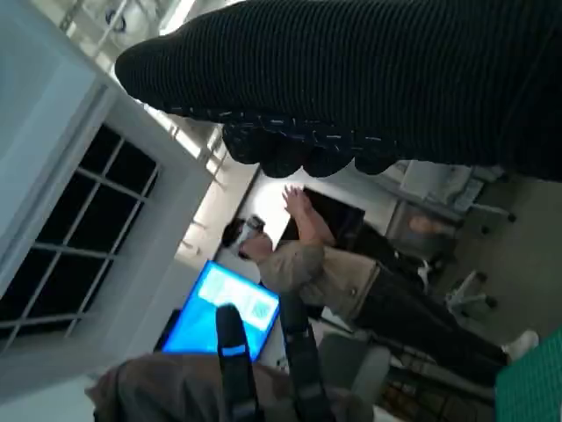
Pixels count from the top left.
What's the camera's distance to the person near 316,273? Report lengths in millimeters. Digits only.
1286
